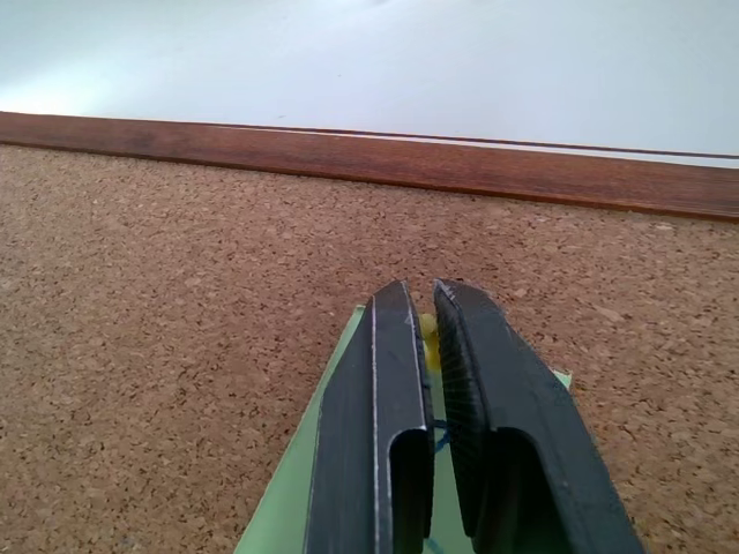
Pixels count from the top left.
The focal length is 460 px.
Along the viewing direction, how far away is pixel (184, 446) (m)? Around 0.107 m
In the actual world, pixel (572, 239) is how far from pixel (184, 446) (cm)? Around 11.1 cm
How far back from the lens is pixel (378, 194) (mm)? Around 141 mm
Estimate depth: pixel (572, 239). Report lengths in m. Around 0.120 m
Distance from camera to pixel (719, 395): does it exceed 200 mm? No
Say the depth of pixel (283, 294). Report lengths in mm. Around 126 mm
